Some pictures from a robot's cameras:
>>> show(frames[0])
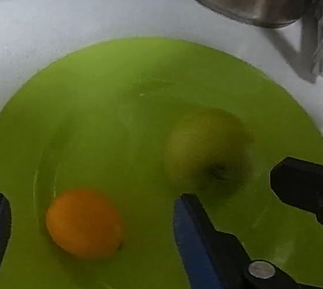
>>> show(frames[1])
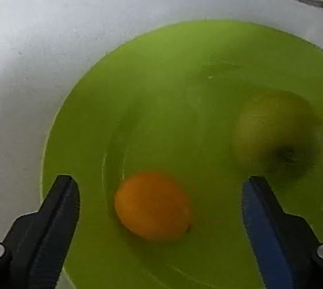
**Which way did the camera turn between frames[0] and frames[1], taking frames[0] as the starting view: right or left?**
left

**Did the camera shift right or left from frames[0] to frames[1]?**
left

